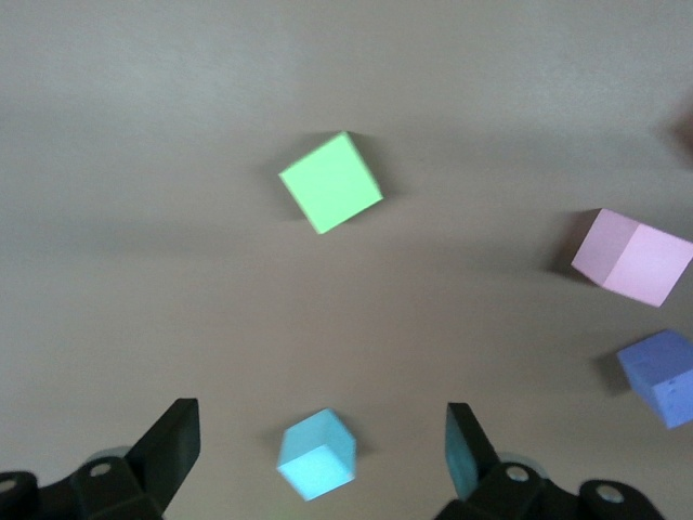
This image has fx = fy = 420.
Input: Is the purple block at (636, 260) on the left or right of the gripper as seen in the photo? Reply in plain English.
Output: Right, I think.
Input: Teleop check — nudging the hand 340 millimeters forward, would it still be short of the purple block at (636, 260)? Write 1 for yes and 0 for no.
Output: 0
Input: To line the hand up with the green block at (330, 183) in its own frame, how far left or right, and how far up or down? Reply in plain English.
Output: To center the green block at (330, 183) on the tool axis, the gripper moves 6 millimeters to the left and 112 millimeters up.
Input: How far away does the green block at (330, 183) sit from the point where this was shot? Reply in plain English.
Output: Estimated at 344 millimeters.
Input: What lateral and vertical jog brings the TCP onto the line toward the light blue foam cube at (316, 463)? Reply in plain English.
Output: Correction is 26 millimeters to the left and 176 millimeters down.
